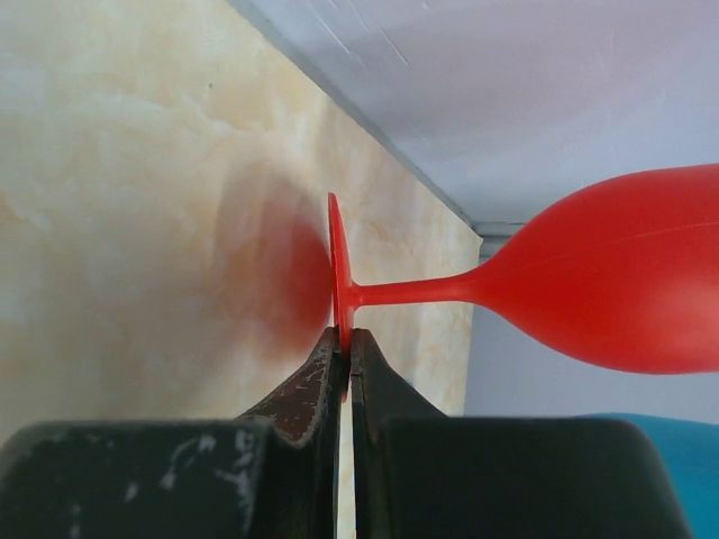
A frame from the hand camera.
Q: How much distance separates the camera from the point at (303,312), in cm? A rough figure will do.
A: Approximately 18 cm.
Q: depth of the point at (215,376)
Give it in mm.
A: That's 143 mm.
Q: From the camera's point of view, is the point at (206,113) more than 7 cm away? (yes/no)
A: Yes
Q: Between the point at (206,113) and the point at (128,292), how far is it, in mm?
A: roughly 58 mm
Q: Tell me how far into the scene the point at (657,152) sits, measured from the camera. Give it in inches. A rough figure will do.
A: Looks like 10 in.
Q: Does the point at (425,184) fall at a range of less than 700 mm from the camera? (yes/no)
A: Yes
